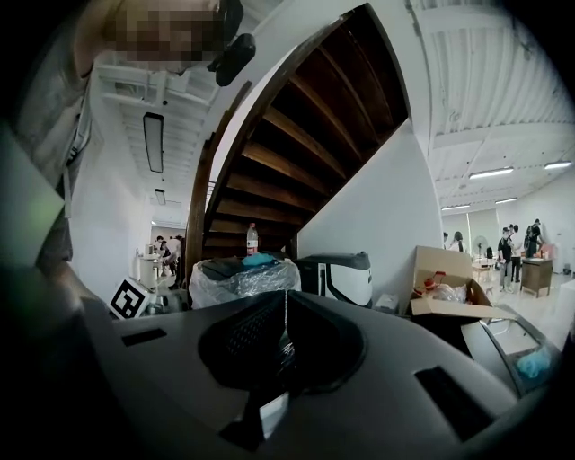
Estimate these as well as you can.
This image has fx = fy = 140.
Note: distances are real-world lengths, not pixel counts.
### I want to know how far the spot at pixel [381, 189] is from the spot at pixel [180, 123].
248.0 cm

### Does the spot at pixel [381, 189] fall at a range of less than 300 cm from the camera? Yes or no?
Yes

### what is distance of the spot at pixel [324, 194] to the camera
155.2 cm

### How far off is the spot at pixel [232, 288] from whoever took this picture?
50.7 cm

### Estimate the camera's range to the spot at pixel [392, 245].
116.3 cm

